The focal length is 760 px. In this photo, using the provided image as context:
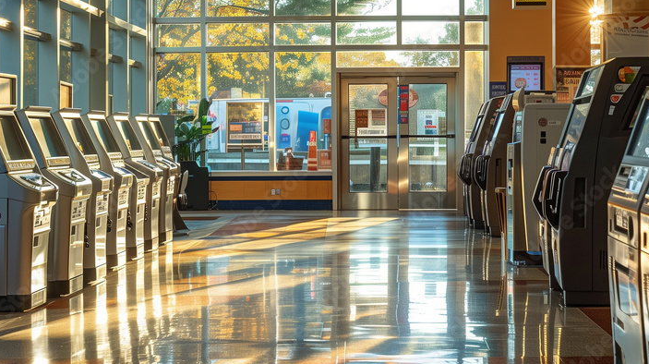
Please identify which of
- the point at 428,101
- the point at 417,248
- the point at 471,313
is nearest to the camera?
the point at 471,313

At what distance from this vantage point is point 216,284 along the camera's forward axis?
6.12m

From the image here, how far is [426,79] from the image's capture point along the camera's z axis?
12.6m

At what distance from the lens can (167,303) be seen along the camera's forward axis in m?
5.43

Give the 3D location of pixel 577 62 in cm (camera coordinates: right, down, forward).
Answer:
(313, -148, 922)

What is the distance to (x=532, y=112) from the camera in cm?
655

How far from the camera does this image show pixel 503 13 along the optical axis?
12133 millimetres

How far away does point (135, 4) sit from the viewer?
11166 mm

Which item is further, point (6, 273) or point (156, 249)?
point (156, 249)

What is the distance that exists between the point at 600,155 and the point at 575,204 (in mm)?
386

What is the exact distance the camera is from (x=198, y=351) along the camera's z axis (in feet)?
13.6

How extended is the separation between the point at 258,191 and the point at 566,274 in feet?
26.1

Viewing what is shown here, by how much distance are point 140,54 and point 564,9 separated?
621cm

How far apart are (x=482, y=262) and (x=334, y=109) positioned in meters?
5.98

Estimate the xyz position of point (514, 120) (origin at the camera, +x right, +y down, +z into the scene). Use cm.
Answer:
(200, -65, 789)

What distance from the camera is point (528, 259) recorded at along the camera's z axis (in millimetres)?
6981

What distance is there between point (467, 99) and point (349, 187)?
2465mm

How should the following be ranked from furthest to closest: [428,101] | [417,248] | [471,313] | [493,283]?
1. [428,101]
2. [417,248]
3. [493,283]
4. [471,313]

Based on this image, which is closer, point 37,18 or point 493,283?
point 493,283

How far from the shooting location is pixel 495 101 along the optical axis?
31.9ft

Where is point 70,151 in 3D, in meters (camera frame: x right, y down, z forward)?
(-2.04, -0.24, 6.13)

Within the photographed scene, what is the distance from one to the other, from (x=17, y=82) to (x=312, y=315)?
4.00 meters

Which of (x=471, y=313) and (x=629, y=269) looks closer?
(x=629, y=269)
